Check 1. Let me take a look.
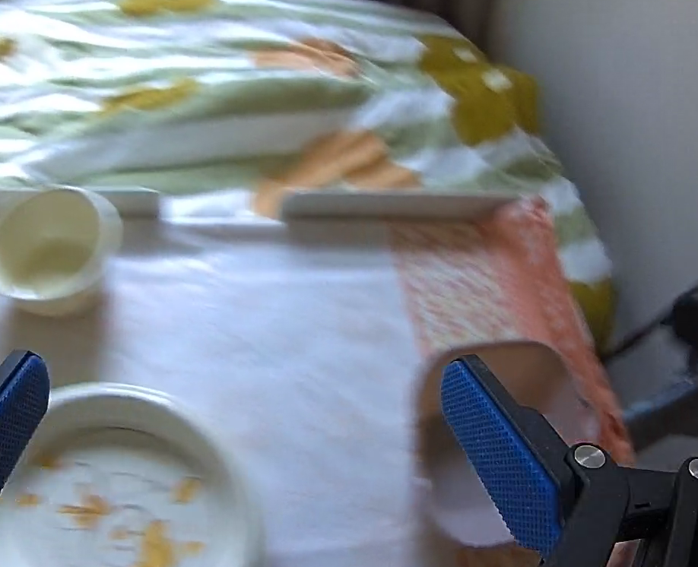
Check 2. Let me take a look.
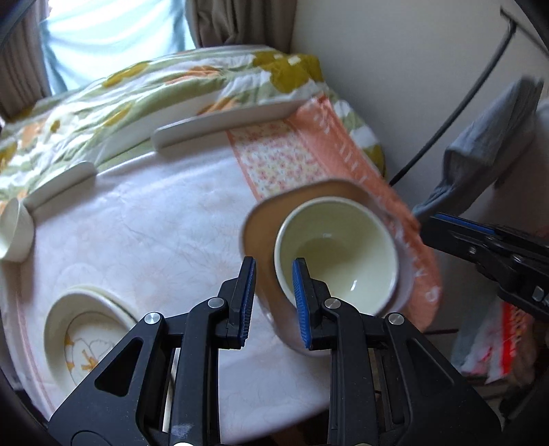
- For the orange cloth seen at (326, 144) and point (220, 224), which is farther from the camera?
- the orange cloth seen at (326, 144)
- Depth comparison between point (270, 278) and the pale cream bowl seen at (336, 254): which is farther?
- the pale cream bowl seen at (336, 254)
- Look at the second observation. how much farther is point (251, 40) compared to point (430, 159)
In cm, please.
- 41.7 cm
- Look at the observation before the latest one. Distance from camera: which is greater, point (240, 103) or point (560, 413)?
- point (240, 103)
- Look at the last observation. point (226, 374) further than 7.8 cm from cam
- yes
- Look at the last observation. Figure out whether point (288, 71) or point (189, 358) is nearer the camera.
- point (189, 358)
